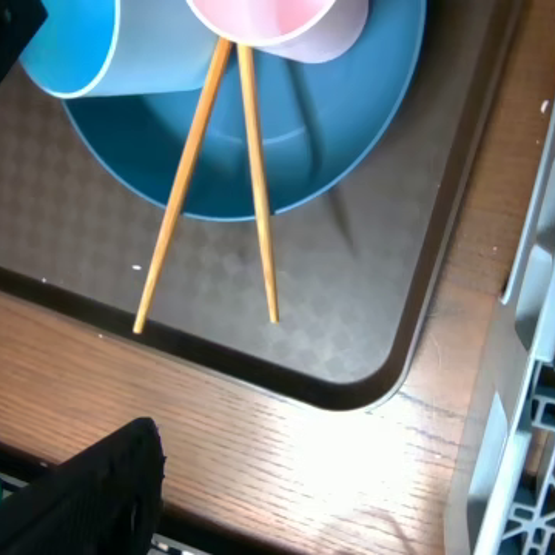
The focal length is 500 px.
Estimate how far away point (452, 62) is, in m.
0.264
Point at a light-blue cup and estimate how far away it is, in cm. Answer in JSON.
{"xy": [114, 47], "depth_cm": 20.2}
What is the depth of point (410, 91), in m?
0.271
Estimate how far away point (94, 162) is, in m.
0.324
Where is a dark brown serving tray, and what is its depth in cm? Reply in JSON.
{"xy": [16, 216], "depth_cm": 34.6}
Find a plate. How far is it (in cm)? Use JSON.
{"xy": [330, 100], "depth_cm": 27.9}
